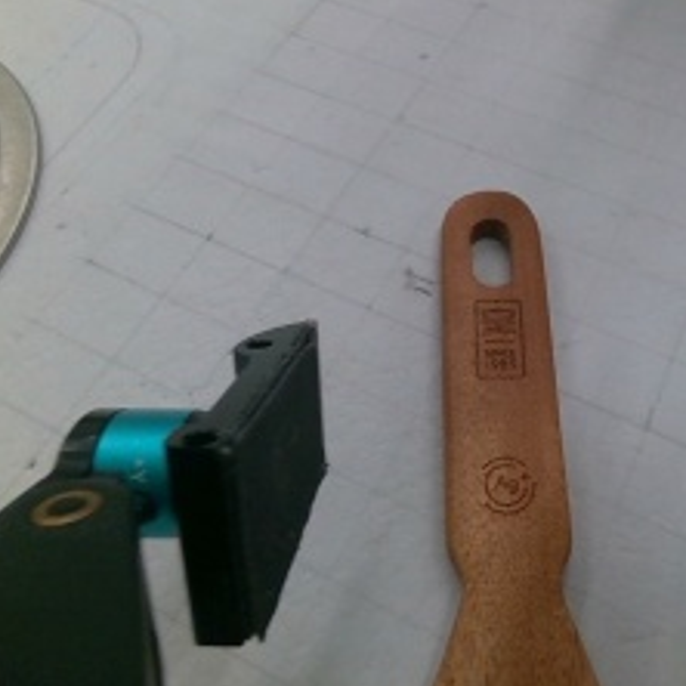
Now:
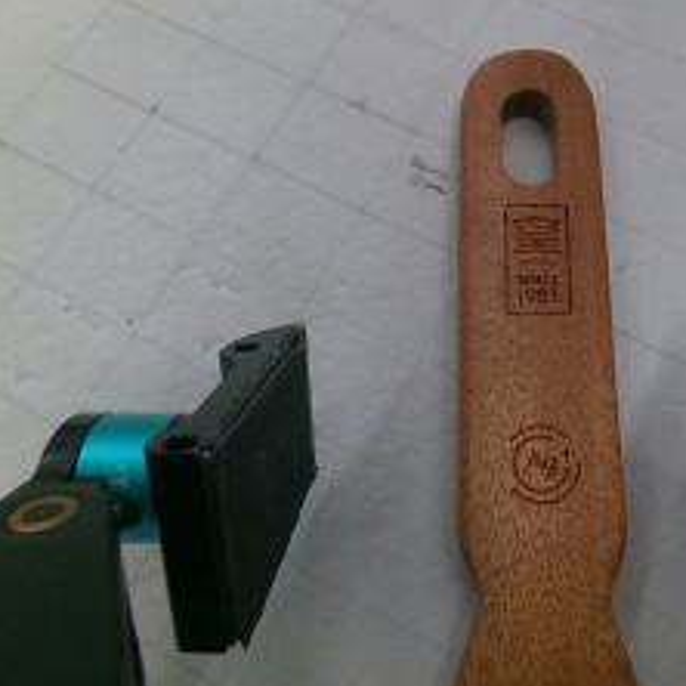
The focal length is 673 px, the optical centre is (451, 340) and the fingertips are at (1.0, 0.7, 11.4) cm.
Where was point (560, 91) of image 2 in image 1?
[513, 219]
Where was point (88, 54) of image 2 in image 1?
[159, 197]
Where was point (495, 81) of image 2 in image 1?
[466, 213]
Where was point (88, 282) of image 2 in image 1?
[158, 364]
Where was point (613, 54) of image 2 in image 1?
[553, 192]
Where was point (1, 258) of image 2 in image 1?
[91, 347]
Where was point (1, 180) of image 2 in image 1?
[92, 290]
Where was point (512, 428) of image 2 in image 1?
[484, 459]
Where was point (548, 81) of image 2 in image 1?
[505, 212]
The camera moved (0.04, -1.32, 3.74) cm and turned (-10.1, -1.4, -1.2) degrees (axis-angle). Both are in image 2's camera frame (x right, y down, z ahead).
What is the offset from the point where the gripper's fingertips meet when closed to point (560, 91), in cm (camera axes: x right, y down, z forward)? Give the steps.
Same point in image 1: (513, 219)
Lens distortion: small
Without the rotation = (513, 219) rotated by (10.1, 1.4, 1.2) degrees = (537, 92)
Parallax in x = 537 - 560 = -23 px
Pixels from centre = 537 - 451 = 86 px
Depth = (focal length · move right - pixels from centre · move ahead) / parallax = (673 · 0.04 - 86 · 3.74) / (-23) = (26.92 - 321.64) / (-23) = -294.72 / (-23) = 12.8 cm
Right of the camera = (x - centre x) · depth / focal length = (560 - 451) · 12.8 / 673 = 2.1 cm
Down from the camera = (y - centre y) · depth / focal length = (91 - 340) · 12.8 / 673 = -4.7 cm
Offset = (right, down, depth) - fingertips = (2.1, -4.7, 12.8) - (1.0, 0.7, 11.4) = (1.1, -5.4, 1.4) cm
Would closing now pinch that exact spot? no
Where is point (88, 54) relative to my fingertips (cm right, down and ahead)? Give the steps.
Same point in image 1: (159, 197)
Lens distortion: small
Without the rotation = (159, 197) rotated by (10.1, 1.4, 1.2) degrees = (167, 63)
Parallax in x = 167 - 88 = 79 px
Pixels from centre = 167 - 451 = -284 px
Depth = (focal length · move right - pixels from centre · move ahead) / parallax = (673 · 0.04 - (-284) · 3.74) / 79 = (26.92 - (-1062.16)) / 79 = 1089.08 / 79 = 13.8 cm
Right of the camera = (x - centre x) · depth / focal length = (88 - 451) · 13.8 / 673 = -7.4 cm
Down from the camera = (y - centre y) · depth / focal length = (54 - 340) · 13.8 / 673 = -5.9 cm
Offset = (right, down, depth) - fingertips = (-7.4, -5.9, 13.8) - (1.0, 0.7, 11.4) = (-8.4, -6.6, 2.4) cm
Would closing now pinch that exact spot? no
